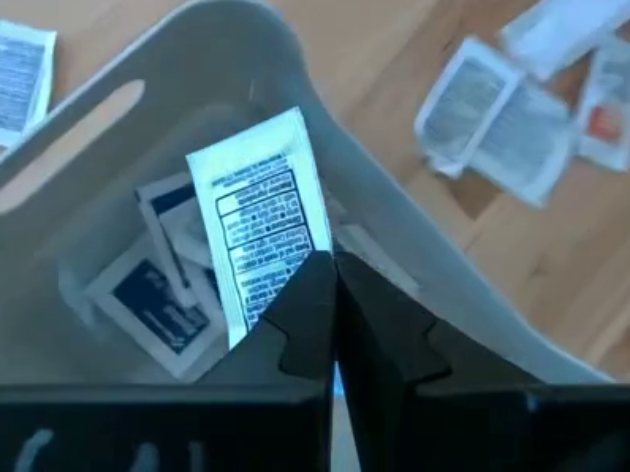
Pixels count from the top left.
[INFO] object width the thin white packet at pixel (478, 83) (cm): 3
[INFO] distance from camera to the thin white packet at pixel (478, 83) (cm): 24
